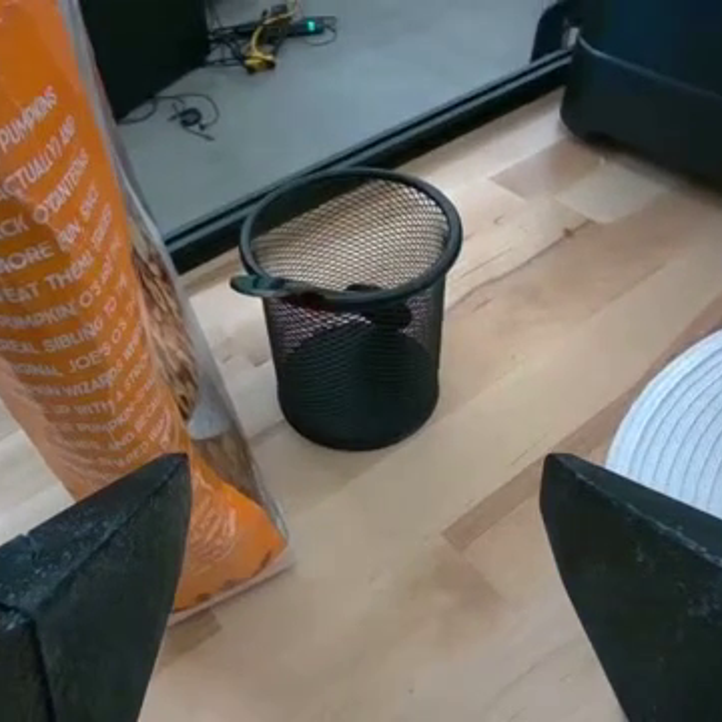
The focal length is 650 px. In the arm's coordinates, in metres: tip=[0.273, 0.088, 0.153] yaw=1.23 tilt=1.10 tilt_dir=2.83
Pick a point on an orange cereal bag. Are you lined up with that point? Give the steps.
Orange cereal bag: pixel (23, 261)
Going straight down, the gripper lands: below the image
Error right in the image ≈ -0.055 m
Error up in the image ≈ 0.022 m
Image right, in the arm's axes = (cos(yaw), sin(yaw)) = (cos(1.23), sin(1.23)) = (0.334, 0.942)
Image up, in the arm's axes = (-sin(yaw), cos(yaw)) = (-0.942, 0.334)
Move = error right × image right + error up × image up = -0.055 × (0.334, 0.942) + 0.022 × (-0.942, 0.334) = (-0.039, -0.044) m
Goal = tip + move = (0.273, 0.088) + (-0.039, -0.044) = (0.234, 0.044) m
Length of the move = √((-0.039)² + (-0.044)²) = 0.059 m
Lined up (within 0.02 m)? 0.059 ≥ 0.02, so no
